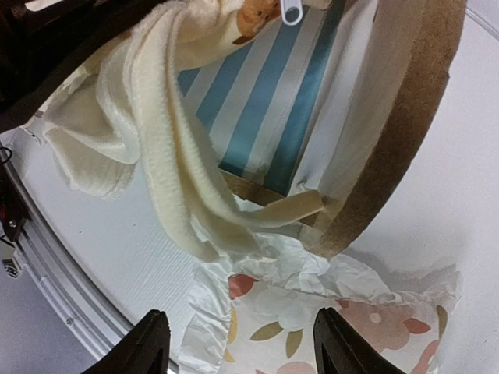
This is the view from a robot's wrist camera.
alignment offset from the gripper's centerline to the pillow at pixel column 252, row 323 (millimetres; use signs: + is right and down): 9, 129
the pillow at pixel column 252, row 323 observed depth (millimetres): 230
